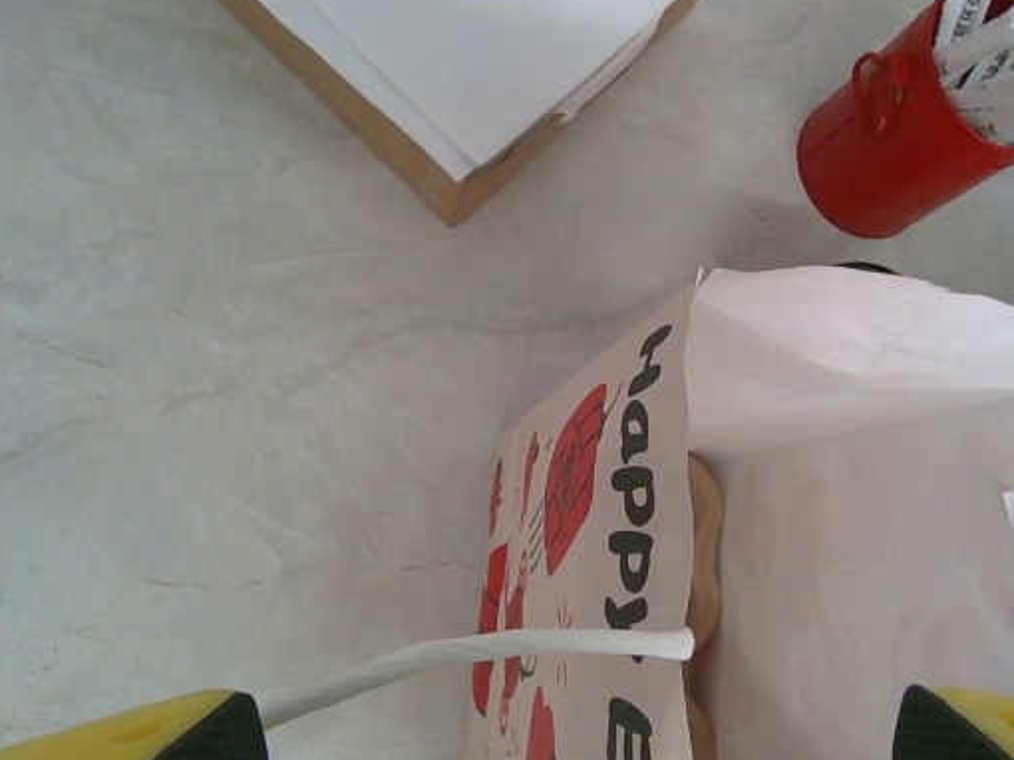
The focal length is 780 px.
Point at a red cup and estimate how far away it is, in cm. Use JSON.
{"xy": [887, 152], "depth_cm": 39.7}
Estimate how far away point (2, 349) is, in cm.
34.0
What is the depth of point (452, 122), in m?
0.341
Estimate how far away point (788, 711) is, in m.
0.309
